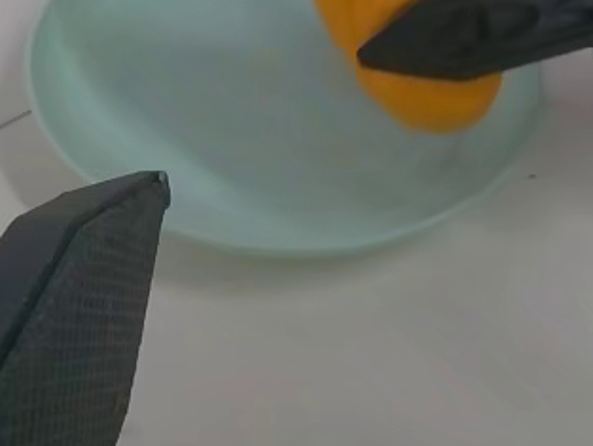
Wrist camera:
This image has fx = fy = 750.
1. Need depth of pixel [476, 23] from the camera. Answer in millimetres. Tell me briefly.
Relative to the camera, pixel [476, 23] sits at a depth of 185 millimetres.
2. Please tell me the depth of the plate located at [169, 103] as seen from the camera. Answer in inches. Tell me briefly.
The z-distance from the camera to the plate located at [169, 103] is 10.5 inches.
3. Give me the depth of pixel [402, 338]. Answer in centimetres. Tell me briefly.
Measured from the camera, pixel [402, 338] is 21.8 centimetres away.
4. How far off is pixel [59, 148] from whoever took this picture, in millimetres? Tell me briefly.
In camera coordinates, pixel [59, 148] has a depth of 240 millimetres.
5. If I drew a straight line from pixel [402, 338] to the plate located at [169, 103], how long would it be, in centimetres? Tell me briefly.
The plate located at [169, 103] lies at a distance from pixel [402, 338] of about 11.8 centimetres.
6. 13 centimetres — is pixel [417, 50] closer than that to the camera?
No.
